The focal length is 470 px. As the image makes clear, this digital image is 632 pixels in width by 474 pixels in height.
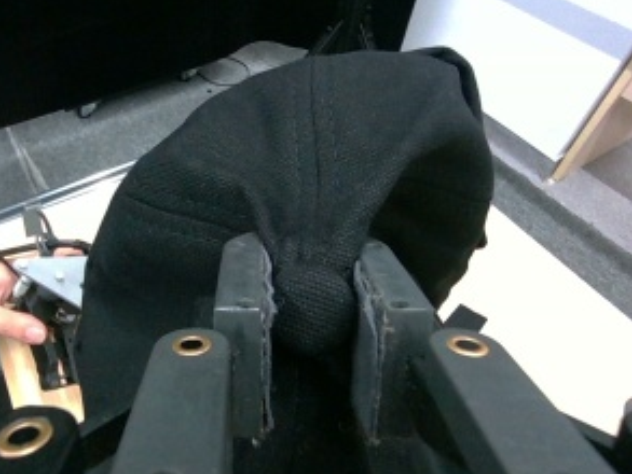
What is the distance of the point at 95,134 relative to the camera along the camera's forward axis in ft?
5.193

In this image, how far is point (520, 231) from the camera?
0.621 m

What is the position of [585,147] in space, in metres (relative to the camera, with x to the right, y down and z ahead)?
(0.834, -0.279, 1.566)

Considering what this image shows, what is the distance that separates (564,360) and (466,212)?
1.415ft

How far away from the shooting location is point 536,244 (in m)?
0.610

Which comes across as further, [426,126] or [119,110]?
[119,110]

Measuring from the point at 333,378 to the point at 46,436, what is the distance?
60 millimetres

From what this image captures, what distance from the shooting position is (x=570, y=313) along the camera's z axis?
0.549m

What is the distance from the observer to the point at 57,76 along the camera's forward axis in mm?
1454

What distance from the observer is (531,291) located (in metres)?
0.561

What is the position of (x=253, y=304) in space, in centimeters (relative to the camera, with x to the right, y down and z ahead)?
(-1.1, 1.1, 7.8)

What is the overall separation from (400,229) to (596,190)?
1.718m

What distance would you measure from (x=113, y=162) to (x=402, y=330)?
1.611 meters

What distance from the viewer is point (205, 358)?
67mm

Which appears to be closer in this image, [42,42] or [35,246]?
[35,246]

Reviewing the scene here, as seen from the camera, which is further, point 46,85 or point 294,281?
point 46,85

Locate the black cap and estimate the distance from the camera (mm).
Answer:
(313, 177), 110 mm

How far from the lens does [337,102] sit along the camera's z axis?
5.02 inches
